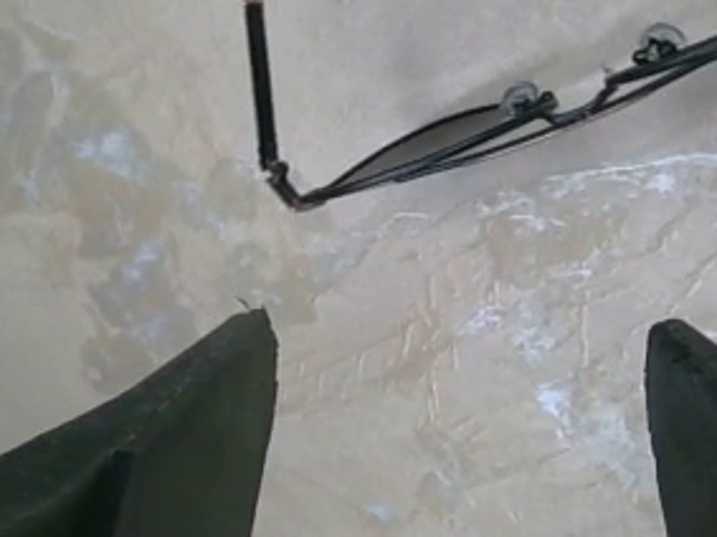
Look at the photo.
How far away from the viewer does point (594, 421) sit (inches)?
9.8 inches.
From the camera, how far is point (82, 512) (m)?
0.088 meters.
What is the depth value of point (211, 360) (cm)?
12.9 centimeters.
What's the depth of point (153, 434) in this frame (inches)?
4.1 inches.
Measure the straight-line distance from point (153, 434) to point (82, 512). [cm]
1.6 centimeters.
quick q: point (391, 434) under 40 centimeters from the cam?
Yep.
